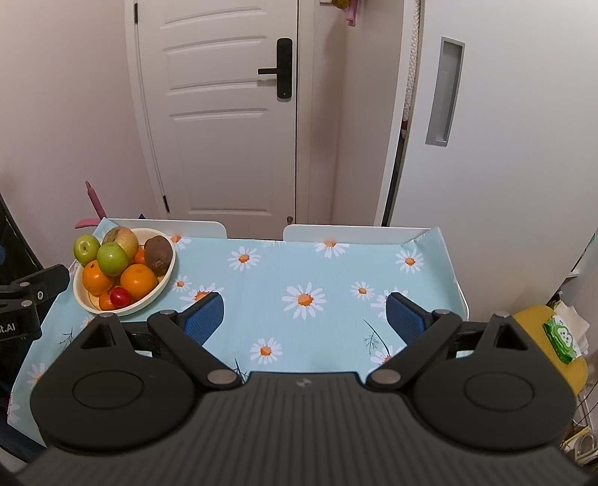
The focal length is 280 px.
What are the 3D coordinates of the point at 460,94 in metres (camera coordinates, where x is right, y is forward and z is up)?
(0.271, 0.385, 0.238)

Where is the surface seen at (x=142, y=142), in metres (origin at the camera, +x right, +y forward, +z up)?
(-0.840, 1.227, 0.468)

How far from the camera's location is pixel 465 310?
0.334 meters

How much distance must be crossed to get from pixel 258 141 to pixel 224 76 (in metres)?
0.353

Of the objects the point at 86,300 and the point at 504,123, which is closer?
the point at 86,300

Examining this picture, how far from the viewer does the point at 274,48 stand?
0.981 m

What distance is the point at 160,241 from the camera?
0.401 metres

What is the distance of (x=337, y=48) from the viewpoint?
97.4 centimetres

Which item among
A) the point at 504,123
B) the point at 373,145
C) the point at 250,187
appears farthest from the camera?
the point at 250,187

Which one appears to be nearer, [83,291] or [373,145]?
[83,291]

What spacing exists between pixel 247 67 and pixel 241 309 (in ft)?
3.479

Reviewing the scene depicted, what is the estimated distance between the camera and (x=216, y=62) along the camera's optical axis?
1.016 m

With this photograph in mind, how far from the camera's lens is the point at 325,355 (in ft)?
1.078

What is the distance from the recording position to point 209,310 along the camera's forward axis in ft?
0.368

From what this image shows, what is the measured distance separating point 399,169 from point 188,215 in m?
1.341

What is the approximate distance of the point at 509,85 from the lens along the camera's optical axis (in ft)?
1.169

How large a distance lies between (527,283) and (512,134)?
57.5 centimetres

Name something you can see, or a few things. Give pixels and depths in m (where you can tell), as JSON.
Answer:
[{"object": "cream bowl", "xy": [169, 275], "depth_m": 0.378}, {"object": "green packet", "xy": [563, 337]}, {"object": "white door", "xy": [224, 112], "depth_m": 1.166}, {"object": "light blue daisy cloth", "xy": [336, 277], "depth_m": 0.435}]
